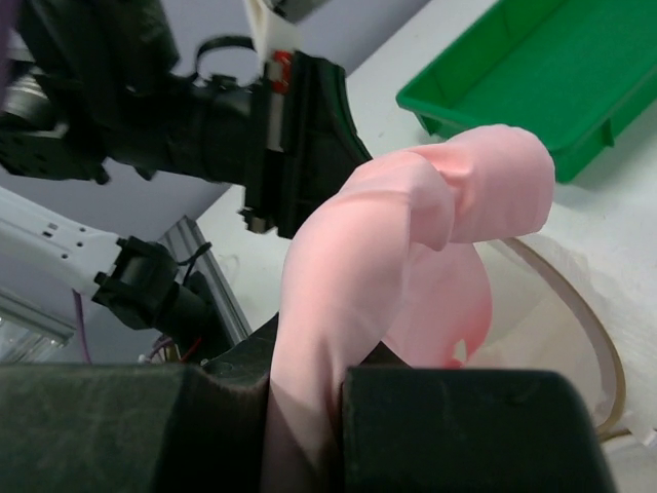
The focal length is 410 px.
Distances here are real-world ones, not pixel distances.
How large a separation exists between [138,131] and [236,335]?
31.3 cm

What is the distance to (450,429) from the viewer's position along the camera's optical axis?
31 mm

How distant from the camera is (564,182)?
0.378 m

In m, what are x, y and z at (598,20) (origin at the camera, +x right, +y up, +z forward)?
(0.320, 0.274, 0.488)

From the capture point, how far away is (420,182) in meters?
0.094

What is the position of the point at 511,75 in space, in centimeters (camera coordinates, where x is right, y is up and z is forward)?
(22.3, 21.5, 51.1)

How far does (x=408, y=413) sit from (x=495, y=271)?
359 millimetres

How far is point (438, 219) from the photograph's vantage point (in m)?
0.099

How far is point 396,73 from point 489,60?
17.7cm

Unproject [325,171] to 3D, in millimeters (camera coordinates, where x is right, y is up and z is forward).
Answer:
(-6, 41, 227)

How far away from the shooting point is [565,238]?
348 millimetres

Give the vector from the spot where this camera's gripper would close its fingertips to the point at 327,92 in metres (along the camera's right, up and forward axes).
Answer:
(0.001, 0.098, 0.062)

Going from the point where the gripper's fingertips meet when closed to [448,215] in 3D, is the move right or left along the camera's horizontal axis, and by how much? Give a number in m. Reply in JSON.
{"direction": "right", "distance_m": 0.033}

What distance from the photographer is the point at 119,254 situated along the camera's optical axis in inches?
17.29

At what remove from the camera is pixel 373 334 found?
84 millimetres

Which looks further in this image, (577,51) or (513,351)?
(577,51)

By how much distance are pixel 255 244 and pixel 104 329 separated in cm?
33.1

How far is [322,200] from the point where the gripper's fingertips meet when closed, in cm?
9.5

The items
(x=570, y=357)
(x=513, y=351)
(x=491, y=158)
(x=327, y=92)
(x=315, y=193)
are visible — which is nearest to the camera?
(x=491, y=158)

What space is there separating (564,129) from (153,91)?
391 millimetres

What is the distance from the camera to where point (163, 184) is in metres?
0.732

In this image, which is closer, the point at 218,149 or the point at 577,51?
the point at 218,149

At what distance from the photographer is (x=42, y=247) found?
0.399m

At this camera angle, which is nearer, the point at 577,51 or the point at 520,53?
the point at 577,51

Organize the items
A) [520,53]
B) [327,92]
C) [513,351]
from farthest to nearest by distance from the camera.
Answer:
[520,53]
[513,351]
[327,92]

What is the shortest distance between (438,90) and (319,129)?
0.362m

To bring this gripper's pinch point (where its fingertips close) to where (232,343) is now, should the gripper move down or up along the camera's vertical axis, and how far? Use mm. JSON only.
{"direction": "down", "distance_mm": 101}
